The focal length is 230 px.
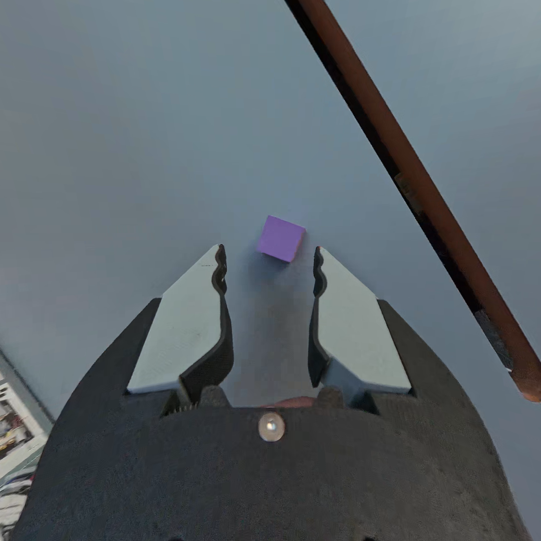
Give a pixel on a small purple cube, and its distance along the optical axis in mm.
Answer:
(280, 238), 150 mm

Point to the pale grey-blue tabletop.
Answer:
(132, 132)

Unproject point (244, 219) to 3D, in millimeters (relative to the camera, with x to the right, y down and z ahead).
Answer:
(-21, -40, 179)

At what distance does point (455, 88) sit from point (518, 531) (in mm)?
204

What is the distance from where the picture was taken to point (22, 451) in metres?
0.213

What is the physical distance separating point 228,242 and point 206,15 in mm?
162

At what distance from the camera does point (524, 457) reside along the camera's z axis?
0.168 m

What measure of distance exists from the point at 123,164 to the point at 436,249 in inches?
10.02

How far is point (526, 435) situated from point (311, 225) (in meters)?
0.219

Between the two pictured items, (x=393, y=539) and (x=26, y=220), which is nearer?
(x=393, y=539)

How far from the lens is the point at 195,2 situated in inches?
6.39

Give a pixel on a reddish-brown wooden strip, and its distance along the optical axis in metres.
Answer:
[410,175], 0.157 metres

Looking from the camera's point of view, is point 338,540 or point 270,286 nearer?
point 338,540

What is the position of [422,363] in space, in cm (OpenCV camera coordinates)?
(4.5, 2.8, 6.8)

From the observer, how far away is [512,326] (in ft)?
0.516

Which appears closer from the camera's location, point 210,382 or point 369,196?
point 210,382

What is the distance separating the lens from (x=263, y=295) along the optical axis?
18.5 centimetres

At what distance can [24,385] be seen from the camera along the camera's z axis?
9.60 inches

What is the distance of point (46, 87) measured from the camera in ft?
0.627

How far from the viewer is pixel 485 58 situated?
138mm
